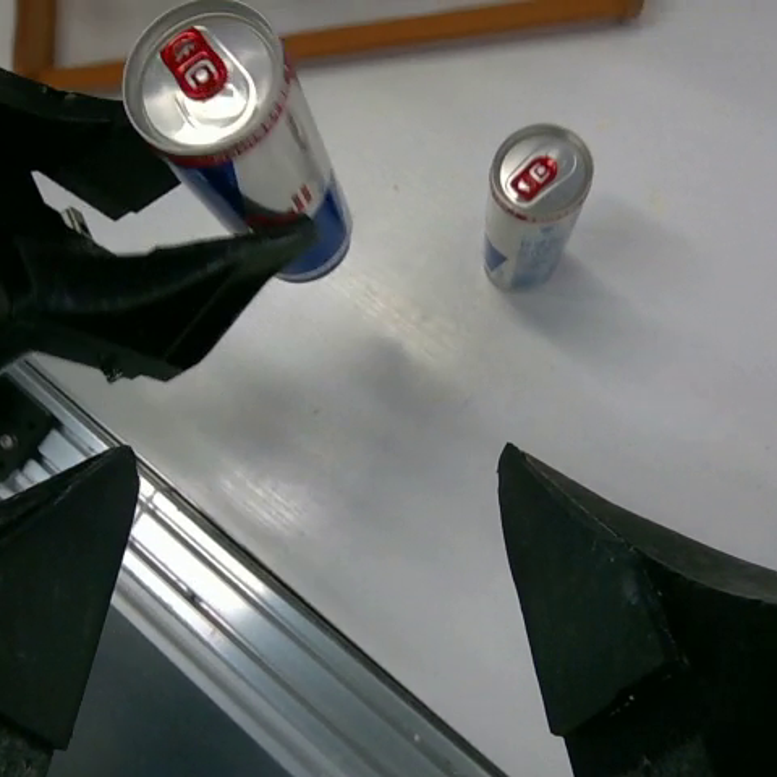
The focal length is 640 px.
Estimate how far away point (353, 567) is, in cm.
44.7
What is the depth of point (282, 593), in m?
0.453
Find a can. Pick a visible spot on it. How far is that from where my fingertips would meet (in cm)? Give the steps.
Where the fingertips would meet: at (313, 464), depth ≈ 14.9 cm
Can: at (214, 96), depth ≈ 19.3 cm
Forward = object depth − fingertip depth = 19.3 − 14.9 = 4.4 cm
Right of the fingertips ≈ -3.2 cm
Down from the fingertips ≈ -10.6 cm
Straight-line distance = √(forward² + right² + down²) = √(4.4² + (-3.2)² + (-10.6)²) = 11.9 cm
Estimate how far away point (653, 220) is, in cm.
44.2
